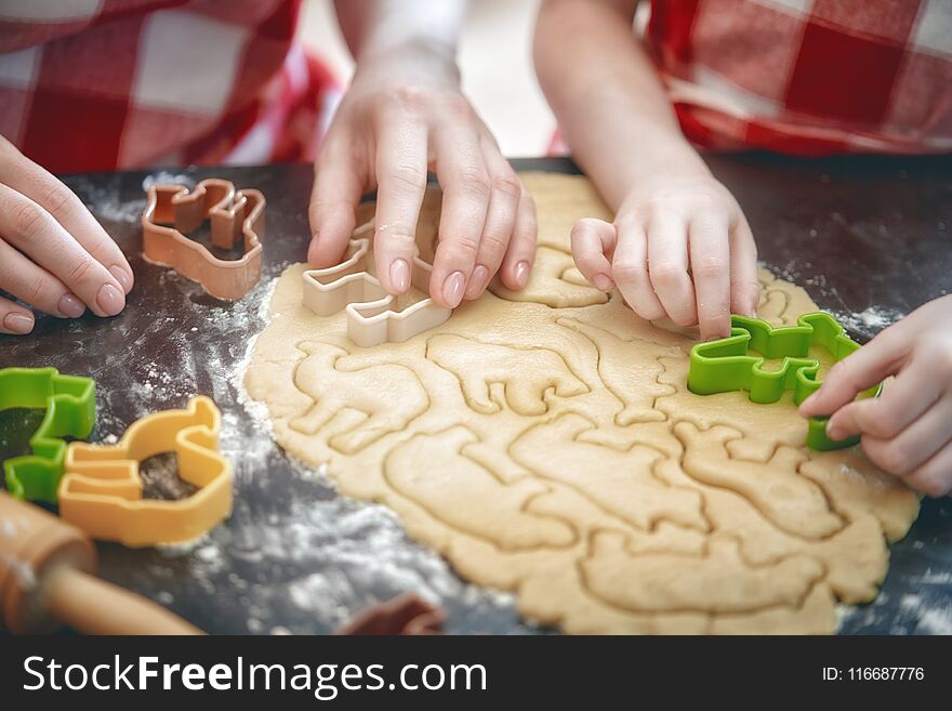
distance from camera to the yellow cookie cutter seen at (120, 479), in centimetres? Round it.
Around 65 centimetres.
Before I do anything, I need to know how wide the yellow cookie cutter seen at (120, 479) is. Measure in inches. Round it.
Close to 3 inches.
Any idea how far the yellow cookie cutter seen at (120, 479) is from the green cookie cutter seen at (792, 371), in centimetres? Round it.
roughly 32 centimetres
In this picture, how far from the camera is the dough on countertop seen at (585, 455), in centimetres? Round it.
Around 68 centimetres.
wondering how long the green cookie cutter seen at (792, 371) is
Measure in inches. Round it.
Best guess, 4 inches.
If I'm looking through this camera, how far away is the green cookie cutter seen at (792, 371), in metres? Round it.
About 0.72 metres.
